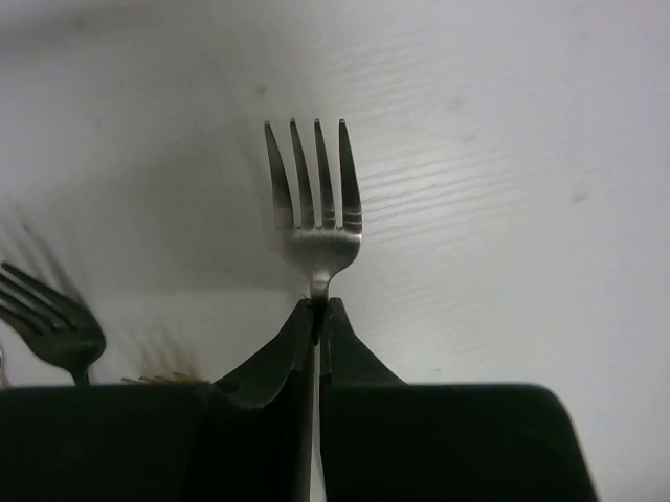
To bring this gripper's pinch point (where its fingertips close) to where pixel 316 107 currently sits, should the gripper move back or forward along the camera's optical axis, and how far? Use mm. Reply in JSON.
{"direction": "back", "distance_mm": 24}

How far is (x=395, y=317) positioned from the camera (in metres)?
0.18

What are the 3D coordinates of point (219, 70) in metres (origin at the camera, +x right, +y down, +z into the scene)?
(-0.033, -0.052, 0.116)

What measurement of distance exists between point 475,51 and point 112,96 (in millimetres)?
107

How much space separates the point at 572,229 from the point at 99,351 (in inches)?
7.62

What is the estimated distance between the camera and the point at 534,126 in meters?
0.14

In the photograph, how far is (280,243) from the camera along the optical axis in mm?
145

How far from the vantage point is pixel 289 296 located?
162 millimetres

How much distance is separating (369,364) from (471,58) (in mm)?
98

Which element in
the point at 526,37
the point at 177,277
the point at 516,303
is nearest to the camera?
the point at 526,37

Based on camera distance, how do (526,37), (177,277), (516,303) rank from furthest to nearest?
(516,303) → (177,277) → (526,37)

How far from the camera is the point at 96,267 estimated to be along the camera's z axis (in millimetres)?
142

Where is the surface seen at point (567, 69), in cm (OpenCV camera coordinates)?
(7.4, -5.9, 13.2)

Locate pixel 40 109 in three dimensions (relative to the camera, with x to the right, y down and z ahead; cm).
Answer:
(-8.2, -4.0, 11.4)

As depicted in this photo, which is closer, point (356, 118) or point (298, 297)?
point (356, 118)

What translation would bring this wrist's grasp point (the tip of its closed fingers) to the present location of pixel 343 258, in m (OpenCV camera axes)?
(0.008, -0.018, -0.007)

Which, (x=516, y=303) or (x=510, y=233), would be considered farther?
(x=516, y=303)

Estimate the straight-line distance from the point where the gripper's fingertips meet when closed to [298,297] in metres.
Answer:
0.02

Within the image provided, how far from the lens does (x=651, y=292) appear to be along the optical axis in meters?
0.20

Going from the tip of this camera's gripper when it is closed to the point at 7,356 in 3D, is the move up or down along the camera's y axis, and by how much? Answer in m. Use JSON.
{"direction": "down", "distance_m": 0.019}

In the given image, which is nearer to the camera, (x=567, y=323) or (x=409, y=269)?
(x=409, y=269)

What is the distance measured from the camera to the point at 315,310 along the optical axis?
0.425 ft

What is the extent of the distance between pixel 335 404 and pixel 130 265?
13.3cm

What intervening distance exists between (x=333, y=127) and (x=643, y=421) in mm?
277

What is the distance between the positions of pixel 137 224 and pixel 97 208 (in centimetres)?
1.3

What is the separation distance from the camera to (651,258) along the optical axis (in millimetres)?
184

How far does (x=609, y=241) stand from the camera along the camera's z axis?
0.571 ft
